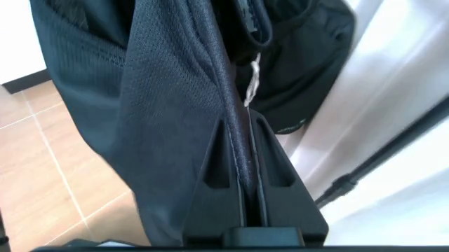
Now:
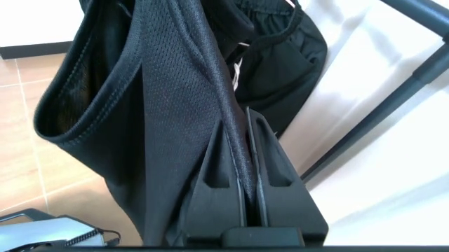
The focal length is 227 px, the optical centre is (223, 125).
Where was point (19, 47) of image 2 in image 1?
[22, 78]
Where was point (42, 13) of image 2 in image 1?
[35, 39]
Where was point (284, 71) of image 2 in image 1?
[308, 55]
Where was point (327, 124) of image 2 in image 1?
[363, 102]
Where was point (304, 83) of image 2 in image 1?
[332, 64]
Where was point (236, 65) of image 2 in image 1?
[253, 62]
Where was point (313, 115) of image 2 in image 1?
[344, 94]
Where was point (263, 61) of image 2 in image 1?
[283, 50]
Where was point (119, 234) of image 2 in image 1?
hidden
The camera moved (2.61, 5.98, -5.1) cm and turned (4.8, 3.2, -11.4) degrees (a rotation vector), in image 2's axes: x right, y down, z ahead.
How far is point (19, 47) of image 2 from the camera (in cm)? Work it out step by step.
In image 1: (22, 78)
Lens distortion: small
Without the rotation = (22, 78) rotated by (-4.8, -3.2, 11.4) degrees = (15, 55)
Disparity in y = 55 − 47 = 8 px, too small to triangulate
Depth by eye ≈ 131.1 cm
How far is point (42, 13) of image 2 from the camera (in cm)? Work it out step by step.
In image 1: (35, 39)
Lens distortion: small
Without the rotation = (35, 39) rotated by (-4.8, -3.2, 11.4) degrees = (39, 20)
Disparity in y = 20 − 13 = 7 px, too small to triangulate
Depth by eye ≈ 125.6 cm
